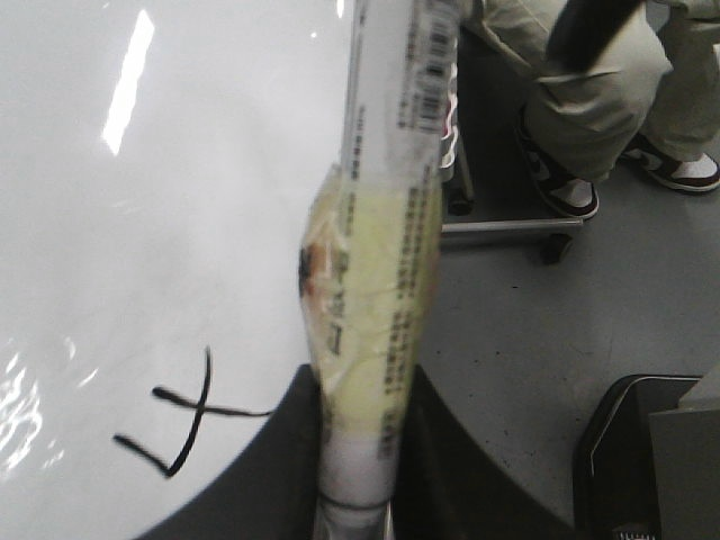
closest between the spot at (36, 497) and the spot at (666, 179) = spot at (36, 497)
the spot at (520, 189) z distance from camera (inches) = 48.3
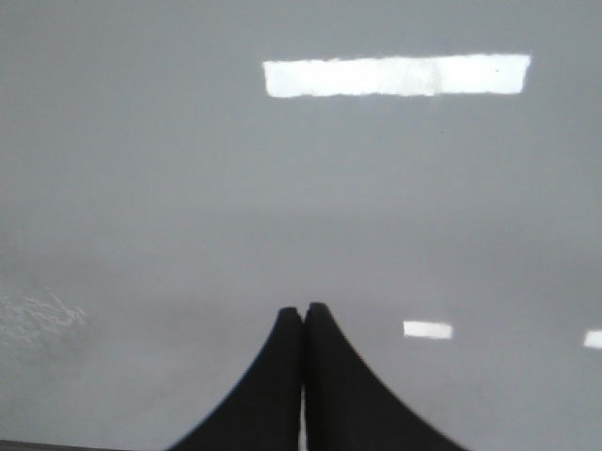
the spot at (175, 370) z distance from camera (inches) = 12.5
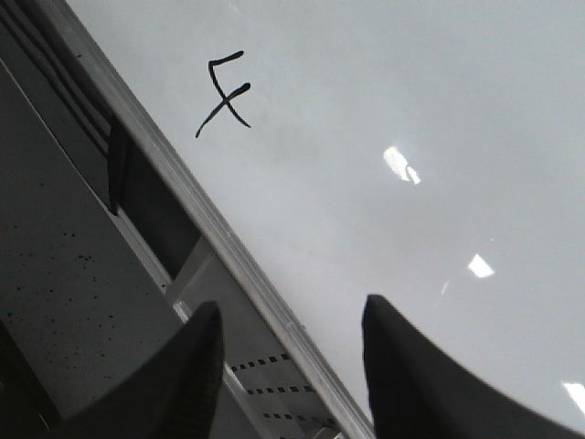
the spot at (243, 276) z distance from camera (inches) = 11.9
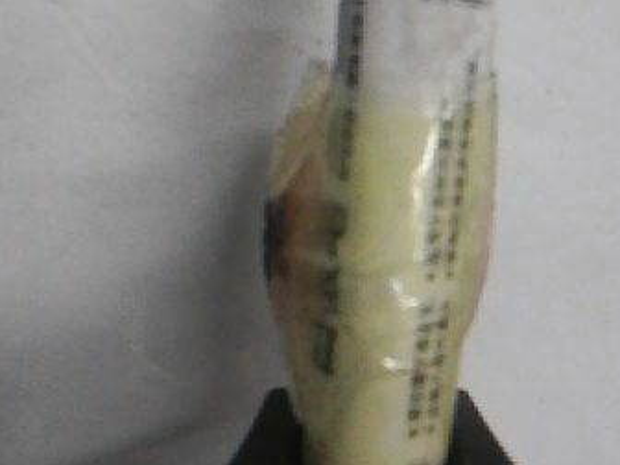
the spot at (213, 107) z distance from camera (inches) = 5.2
